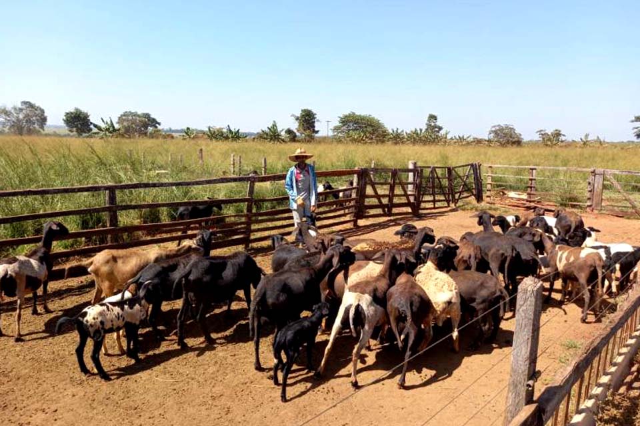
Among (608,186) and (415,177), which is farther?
(608,186)

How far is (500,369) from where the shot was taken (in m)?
5.49

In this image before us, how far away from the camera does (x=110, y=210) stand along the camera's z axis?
8914 millimetres

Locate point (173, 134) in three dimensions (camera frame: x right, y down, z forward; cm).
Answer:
(-1318, -702, 4134)

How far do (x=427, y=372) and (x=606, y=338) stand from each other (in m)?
2.11

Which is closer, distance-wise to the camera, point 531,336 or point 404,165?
point 531,336

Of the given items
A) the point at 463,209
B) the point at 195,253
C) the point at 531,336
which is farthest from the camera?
the point at 463,209

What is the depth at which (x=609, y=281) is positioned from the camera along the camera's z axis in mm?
7453

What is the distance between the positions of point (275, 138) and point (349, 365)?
118 feet

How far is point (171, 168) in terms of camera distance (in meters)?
16.4

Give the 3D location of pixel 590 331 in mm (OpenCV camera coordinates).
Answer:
(3835, 1688, 6543)

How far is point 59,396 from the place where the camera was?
4.95m

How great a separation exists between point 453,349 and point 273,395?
245cm

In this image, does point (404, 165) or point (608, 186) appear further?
point (404, 165)

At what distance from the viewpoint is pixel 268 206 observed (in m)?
14.7

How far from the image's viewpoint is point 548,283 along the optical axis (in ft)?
29.1

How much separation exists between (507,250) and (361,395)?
3.68m

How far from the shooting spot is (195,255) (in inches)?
273

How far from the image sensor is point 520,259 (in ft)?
24.2

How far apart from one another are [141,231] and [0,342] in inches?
190

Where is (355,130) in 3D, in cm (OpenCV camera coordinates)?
(445, -1026, 5750)

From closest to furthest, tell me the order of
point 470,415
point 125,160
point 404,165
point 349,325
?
point 470,415 < point 349,325 < point 125,160 < point 404,165

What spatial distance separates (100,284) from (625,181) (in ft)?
73.6
